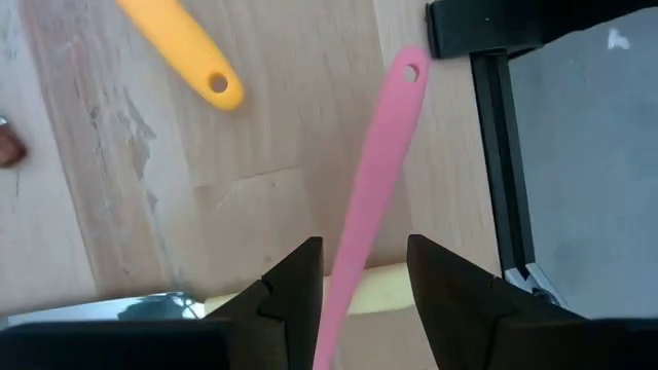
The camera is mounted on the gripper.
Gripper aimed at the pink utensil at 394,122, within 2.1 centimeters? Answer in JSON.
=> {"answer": false}
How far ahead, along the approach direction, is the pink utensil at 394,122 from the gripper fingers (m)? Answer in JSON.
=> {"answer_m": 0.030}
